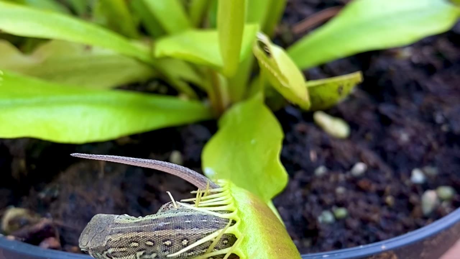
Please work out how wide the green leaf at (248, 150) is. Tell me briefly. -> 17 millimetres, roughly.
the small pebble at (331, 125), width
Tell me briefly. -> Just about 5 millimetres.
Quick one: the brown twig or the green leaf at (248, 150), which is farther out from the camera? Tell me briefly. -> The brown twig is the more distant one.
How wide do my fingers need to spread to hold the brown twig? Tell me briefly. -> That'd be about 3 millimetres.
